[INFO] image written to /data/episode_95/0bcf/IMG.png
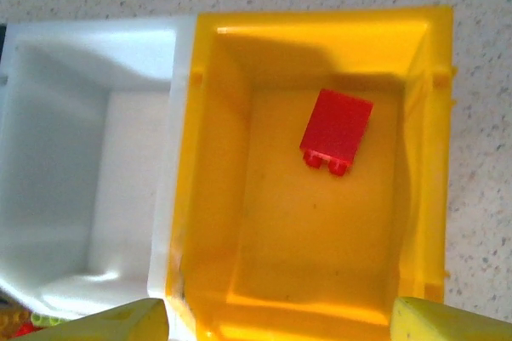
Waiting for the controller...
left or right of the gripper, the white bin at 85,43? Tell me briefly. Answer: Should be left.
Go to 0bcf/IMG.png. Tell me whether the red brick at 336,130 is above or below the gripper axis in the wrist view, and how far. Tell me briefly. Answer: 19 mm up.
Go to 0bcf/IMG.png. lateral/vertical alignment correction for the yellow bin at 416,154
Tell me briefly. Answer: Translate 65 mm to the right and 20 mm up.
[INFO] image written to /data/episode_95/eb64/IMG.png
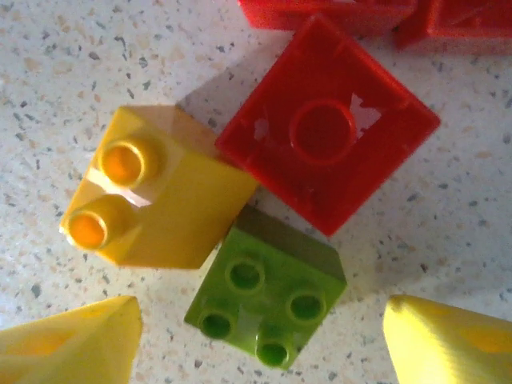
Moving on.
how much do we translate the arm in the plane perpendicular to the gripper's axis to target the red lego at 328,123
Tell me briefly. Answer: 13 mm to the right and 57 mm up.
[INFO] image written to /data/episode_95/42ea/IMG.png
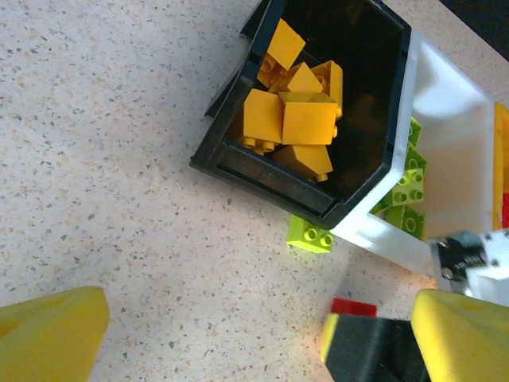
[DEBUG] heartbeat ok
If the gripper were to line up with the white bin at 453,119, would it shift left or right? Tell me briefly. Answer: Hmm, right.
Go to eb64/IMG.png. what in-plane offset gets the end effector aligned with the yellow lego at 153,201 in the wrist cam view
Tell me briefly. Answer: Approximately 22 mm to the left and 43 mm up.
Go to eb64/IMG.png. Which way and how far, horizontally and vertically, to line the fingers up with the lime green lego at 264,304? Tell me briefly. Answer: Translate 0 mm to the right and 14 mm up.
